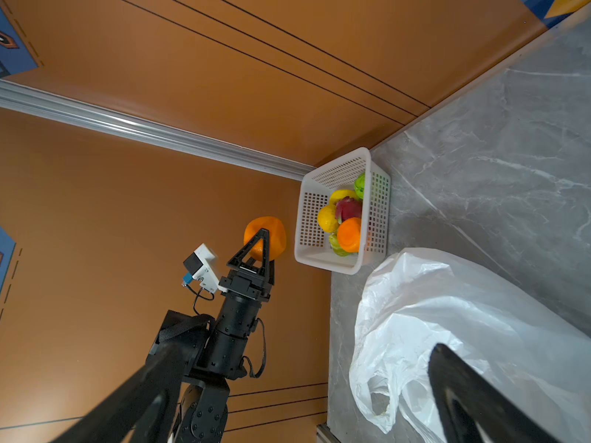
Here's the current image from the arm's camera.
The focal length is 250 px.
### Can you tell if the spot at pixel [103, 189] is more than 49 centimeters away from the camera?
yes

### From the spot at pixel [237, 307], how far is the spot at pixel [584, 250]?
about 45.0 centimeters

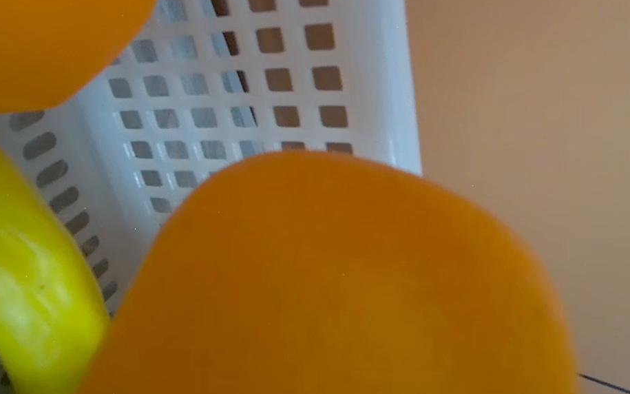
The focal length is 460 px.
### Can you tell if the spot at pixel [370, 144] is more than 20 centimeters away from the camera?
no

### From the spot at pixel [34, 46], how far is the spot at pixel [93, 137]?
about 8.0 centimeters

